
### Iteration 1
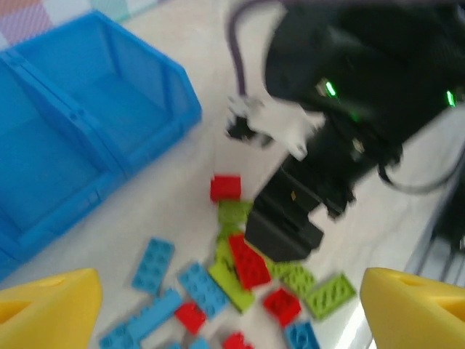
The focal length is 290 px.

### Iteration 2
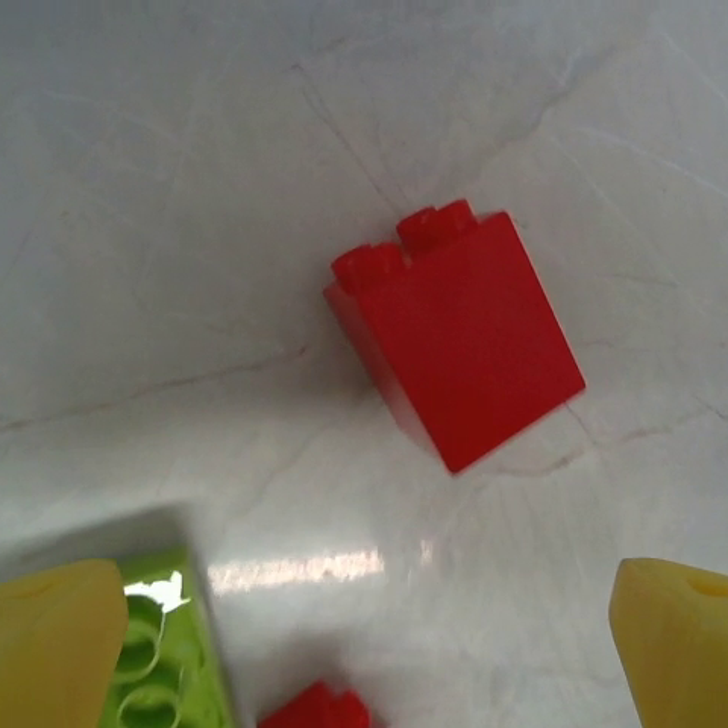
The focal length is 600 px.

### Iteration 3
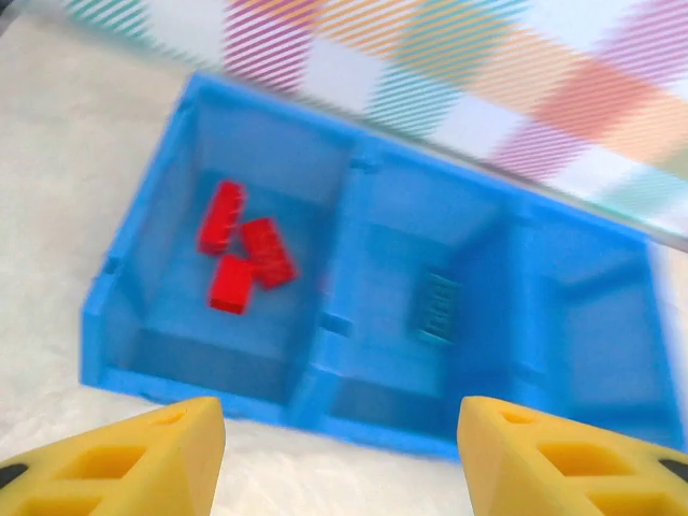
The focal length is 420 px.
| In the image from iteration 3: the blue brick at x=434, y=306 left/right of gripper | right |

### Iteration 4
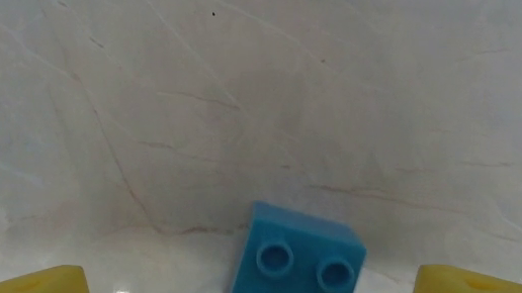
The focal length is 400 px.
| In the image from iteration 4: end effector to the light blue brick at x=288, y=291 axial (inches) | 0.3 |
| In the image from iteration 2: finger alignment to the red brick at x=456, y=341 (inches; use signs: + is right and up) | [+0.6, +1.2] |
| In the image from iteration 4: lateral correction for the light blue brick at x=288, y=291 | right |
